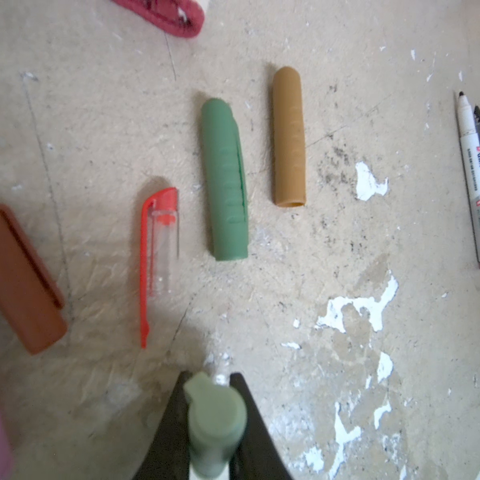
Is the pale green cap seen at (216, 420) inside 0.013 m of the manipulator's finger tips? No.
